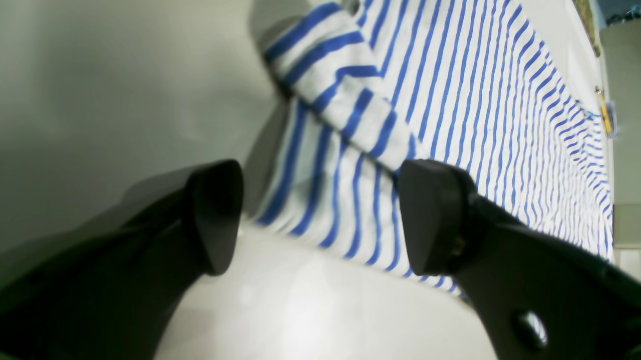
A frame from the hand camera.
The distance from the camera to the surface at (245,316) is 11.1 centimeters.
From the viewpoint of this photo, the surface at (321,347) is 12.9 centimeters away.
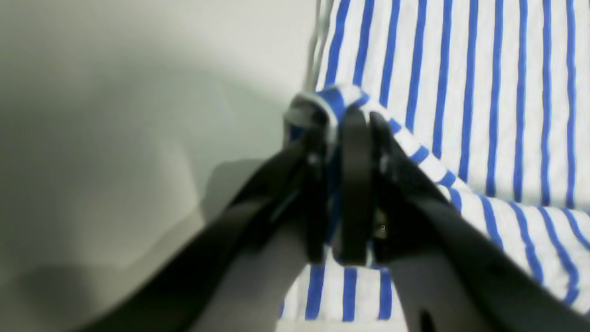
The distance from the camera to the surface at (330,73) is 18.9 centimeters.
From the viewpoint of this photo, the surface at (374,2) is 19.9 centimeters away.
